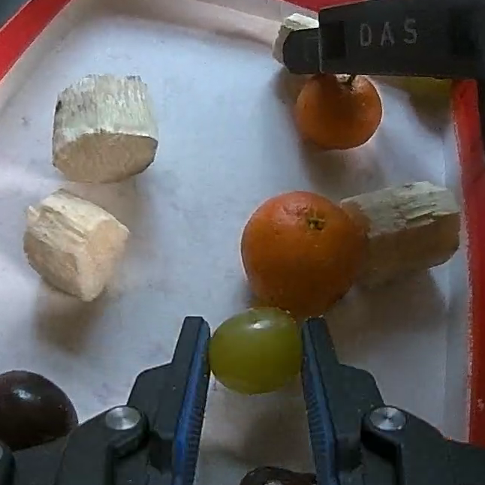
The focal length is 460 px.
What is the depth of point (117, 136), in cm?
13.5
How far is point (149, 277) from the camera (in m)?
0.14
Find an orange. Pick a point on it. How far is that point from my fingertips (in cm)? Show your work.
Where the fingertips would meet: pixel (254, 332), depth ≈ 13.1 cm
Orange: pixel (303, 247), depth ≈ 12.6 cm
Forward = object depth - fingertip depth = 12.6 - 13.1 = -0.5 cm
Right of the fingertips ≈ 1.4 cm
Down from the fingertips ≈ -2.5 cm
Total distance = sqrt(forward^2 + right^2 + down^2) = sqrt((-0.5)^2 + 1.4^2 + (-2.5)^2) = 2.9 cm
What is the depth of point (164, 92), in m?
0.19
